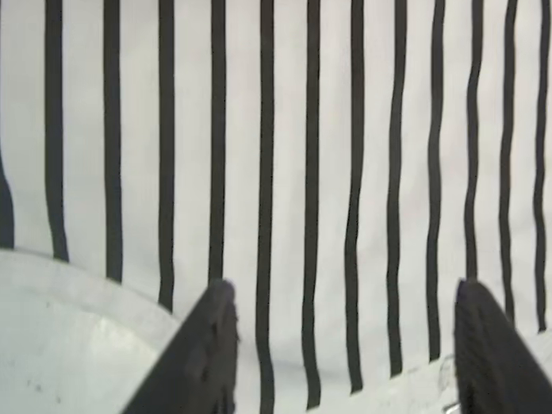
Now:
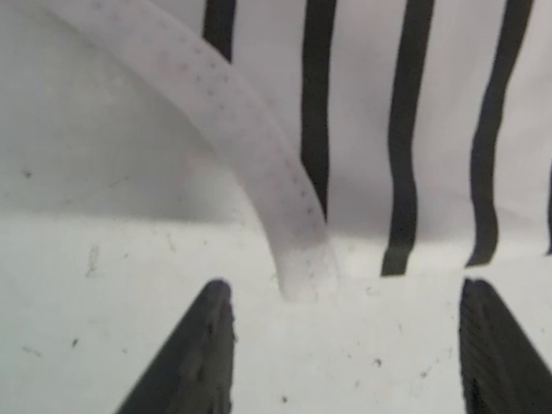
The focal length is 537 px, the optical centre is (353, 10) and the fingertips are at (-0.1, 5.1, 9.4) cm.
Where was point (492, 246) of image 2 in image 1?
[318, 394]
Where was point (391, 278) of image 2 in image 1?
out of view
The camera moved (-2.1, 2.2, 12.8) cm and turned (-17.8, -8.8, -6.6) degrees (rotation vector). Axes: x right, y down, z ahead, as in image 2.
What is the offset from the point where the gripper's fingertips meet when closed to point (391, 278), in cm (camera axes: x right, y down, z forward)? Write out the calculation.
Same point in image 1: out of view, so can't triangulate
Estimated depth ≈ 12.2 cm
Right of the camera ≈ 0.9 cm
Down from the camera ≈ 5.7 cm
From the fingertips = (right, down, depth) − fingertips = (0.9, 5.7, 12.2) − (-0.1, 5.1, 9.4) = (1.0, 0.6, 2.8) cm
Between the fingers? no
